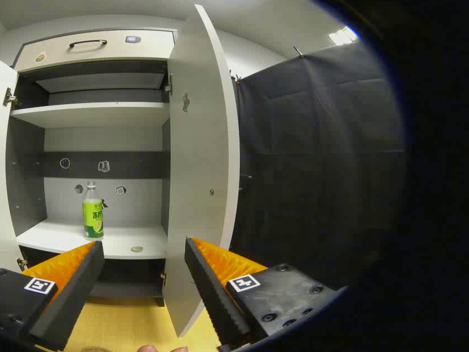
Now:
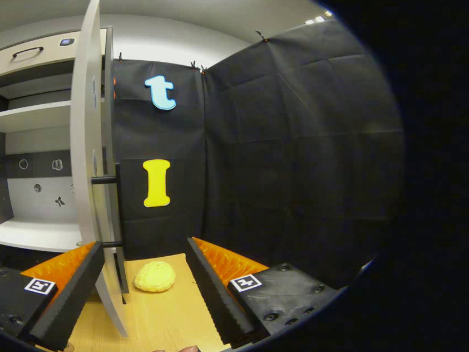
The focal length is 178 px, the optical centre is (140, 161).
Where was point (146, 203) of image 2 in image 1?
hidden
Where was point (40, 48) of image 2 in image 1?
[103, 42]
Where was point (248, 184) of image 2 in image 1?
[279, 194]
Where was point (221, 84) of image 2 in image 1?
[257, 96]
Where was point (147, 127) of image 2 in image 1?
hidden
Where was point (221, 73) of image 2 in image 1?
[257, 84]
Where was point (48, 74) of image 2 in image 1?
[105, 71]
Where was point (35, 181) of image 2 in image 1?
[77, 181]
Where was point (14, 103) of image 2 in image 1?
[57, 97]
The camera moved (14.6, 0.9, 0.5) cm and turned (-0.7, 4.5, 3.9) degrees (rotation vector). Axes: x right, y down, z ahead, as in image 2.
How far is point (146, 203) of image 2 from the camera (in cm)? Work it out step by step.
Same point in image 1: hidden, so can't triangulate
Estimated depth: about 104.1 cm
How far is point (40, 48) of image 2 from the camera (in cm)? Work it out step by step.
Same point in image 1: (103, 42)
Lens distortion: too large to triangulate
Estimated depth: about 38.8 cm
